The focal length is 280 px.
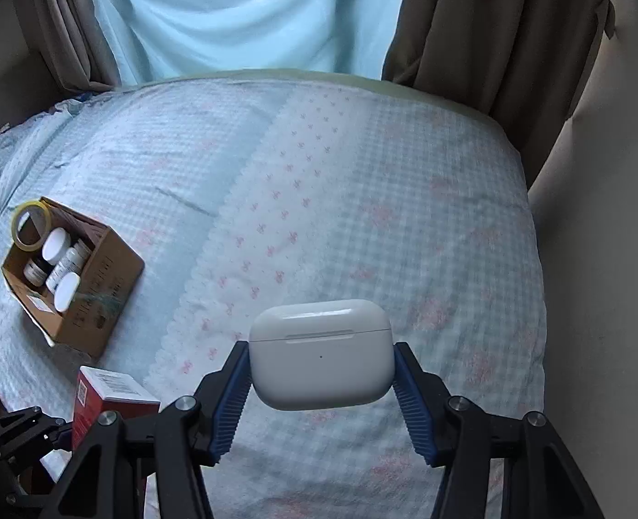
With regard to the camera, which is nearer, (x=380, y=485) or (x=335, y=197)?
(x=380, y=485)

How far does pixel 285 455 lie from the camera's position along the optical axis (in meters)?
0.244

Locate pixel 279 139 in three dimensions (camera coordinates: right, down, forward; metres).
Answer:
(-0.072, -0.219, 0.475)

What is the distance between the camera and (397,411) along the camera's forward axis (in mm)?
262

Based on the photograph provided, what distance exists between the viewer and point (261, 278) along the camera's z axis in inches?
13.83

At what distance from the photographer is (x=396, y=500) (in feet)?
0.686

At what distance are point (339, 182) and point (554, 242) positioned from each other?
0.517 meters

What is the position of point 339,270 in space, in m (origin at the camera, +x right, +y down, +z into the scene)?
(0.025, 0.013, 0.352)

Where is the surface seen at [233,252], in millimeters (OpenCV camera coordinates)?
(-115, -11, 370)

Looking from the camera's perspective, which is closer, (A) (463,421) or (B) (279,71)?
(A) (463,421)

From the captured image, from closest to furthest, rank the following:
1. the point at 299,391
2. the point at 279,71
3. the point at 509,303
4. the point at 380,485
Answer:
the point at 299,391
the point at 380,485
the point at 509,303
the point at 279,71

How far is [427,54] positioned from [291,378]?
0.708m

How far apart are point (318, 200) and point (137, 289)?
0.983ft

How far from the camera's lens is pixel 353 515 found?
0.203 m

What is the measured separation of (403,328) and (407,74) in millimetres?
630

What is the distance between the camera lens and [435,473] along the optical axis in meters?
0.222

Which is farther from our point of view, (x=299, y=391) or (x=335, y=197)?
(x=335, y=197)

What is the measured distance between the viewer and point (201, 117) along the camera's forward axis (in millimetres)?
534

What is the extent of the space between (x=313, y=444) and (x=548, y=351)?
1.649ft

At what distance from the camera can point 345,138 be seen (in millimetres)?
469

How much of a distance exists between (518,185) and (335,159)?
0.360m

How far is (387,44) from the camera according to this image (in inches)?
26.01

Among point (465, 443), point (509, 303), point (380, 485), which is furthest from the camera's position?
point (509, 303)
